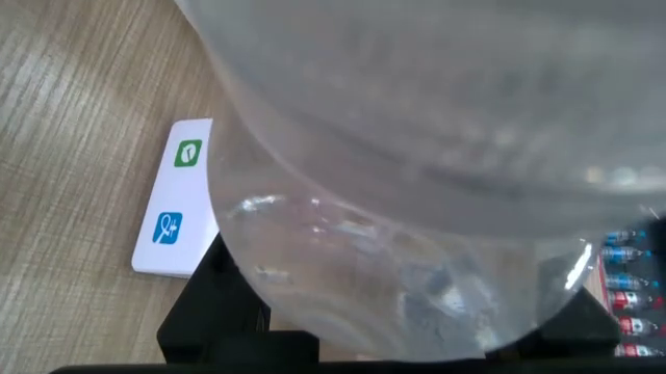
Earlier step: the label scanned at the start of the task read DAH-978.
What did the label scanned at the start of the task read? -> DAH-978
Need the farther of the spot at pixel (143, 82) and the spot at pixel (60, 102) from the camera. -> The spot at pixel (143, 82) is further away.
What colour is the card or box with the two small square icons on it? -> It is white.
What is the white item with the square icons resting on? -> A wood-grain surface
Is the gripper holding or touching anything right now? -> It seems to have a large, clear, see-through object at its jaws, though the view is too close and blurry to be sure it is gripped.
